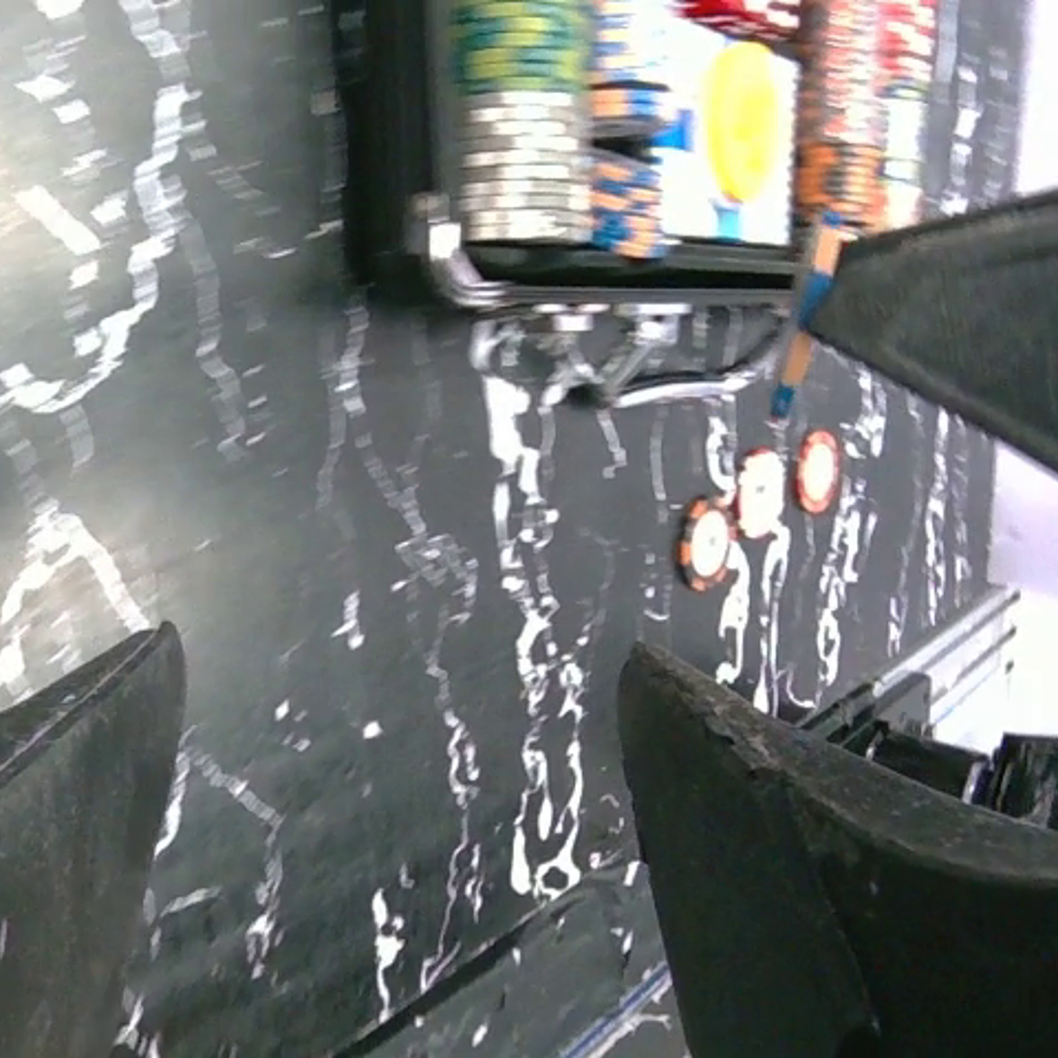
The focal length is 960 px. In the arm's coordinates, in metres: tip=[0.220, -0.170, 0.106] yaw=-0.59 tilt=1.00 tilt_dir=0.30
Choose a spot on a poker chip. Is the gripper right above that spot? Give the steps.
Poker chip: at (708, 538)
Going straight down, the gripper lands at: (106, 568)
Gap right in the image ~ 0.264 m
Gap up in the image ~ -0.023 m (measured parallel to the ground, though from here the point appears above the landing spot)
Image right, in the arm's axes = (cos(yaw), sin(yaw)) = (cos(-0.59), sin(-0.59)) = (0.831, -0.556)
Image up, in the arm's axes = (-sin(yaw), cos(yaw)) = (0.556, 0.831)
Move = gap right * image right + gap up * image up = 0.264 * (0.831, -0.556) + (-0.023) * (0.556, 0.831) = (0.207, -0.166) m
Target = tip + move = (0.220, -0.170) + (0.207, -0.166) = (0.427, -0.336) m
Length of the move = sqrt(0.207**2 + (-0.166)**2) = 0.265 m
Lined up (within 0.02 m)? 0.265 >= 0.02, so no
